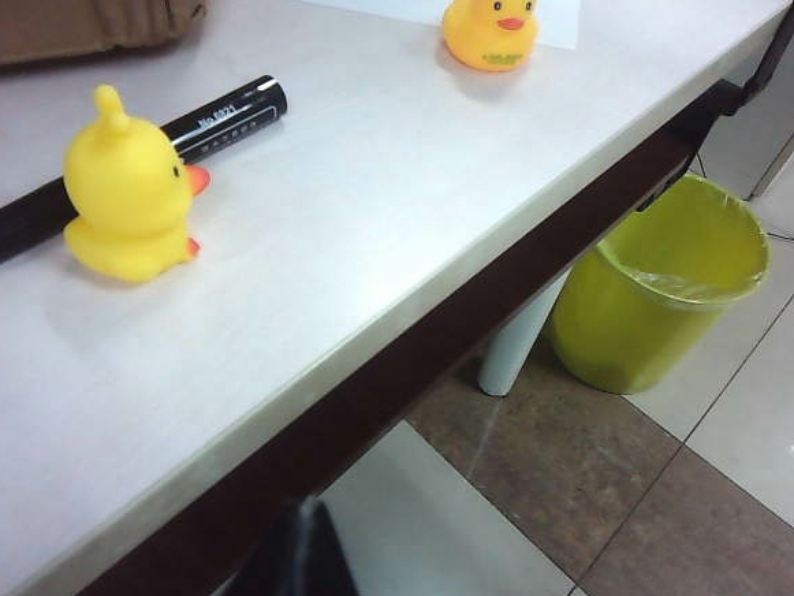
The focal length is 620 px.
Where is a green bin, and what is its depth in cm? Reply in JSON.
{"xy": [640, 298], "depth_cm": 77.4}
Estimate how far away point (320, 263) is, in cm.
21.5
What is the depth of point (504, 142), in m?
0.263
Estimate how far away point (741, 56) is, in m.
0.341
